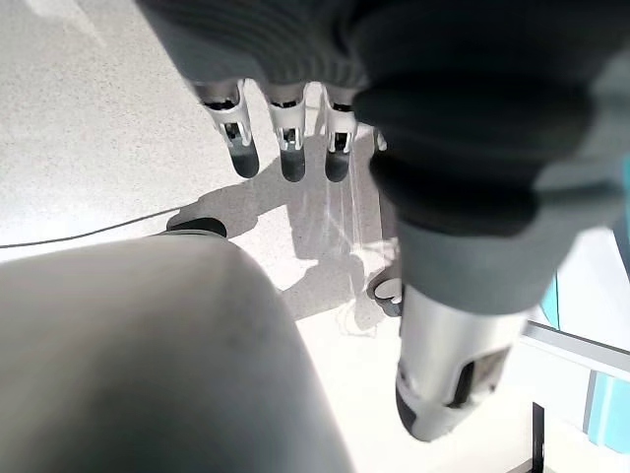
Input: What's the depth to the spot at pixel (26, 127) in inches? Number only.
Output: 20.3
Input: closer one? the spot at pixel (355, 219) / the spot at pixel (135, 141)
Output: spot at pixel (135, 141)
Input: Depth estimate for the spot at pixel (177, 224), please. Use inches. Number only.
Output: 24.2
